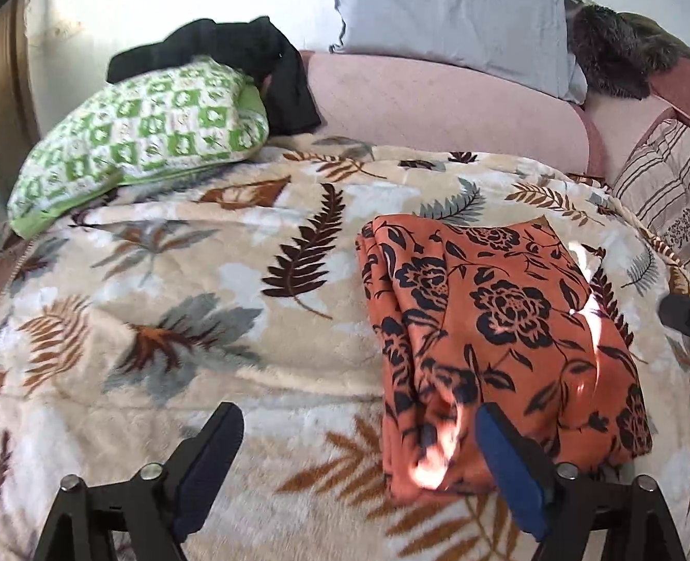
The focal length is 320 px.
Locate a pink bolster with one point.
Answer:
[440,107]

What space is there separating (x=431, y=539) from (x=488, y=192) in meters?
0.49

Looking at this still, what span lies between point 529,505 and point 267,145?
600 mm

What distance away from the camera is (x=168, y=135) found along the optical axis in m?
0.39

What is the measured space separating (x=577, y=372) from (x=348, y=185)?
14.49 inches

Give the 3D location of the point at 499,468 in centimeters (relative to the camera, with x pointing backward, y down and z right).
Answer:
(-7.6, 5.6, 4.7)

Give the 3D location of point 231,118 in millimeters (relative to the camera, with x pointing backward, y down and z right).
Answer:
(-407, -244, -168)

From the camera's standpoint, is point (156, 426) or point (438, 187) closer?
point (156, 426)

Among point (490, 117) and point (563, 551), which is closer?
point (563, 551)

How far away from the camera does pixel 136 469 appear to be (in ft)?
0.52

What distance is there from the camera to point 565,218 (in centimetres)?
43.7

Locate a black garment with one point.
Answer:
(234, 57)

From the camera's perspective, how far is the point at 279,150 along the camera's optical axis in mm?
529

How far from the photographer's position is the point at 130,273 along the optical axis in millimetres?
307

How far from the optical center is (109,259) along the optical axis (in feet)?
1.08

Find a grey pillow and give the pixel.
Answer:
(449,16)

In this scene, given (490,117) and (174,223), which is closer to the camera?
(174,223)

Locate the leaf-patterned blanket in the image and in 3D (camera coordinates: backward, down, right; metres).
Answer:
(202, 299), at (-0.288, 0.016, -0.139)

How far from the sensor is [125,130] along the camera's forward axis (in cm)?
35.9

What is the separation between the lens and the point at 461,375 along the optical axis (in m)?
0.16

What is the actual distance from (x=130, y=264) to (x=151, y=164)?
0.609 ft
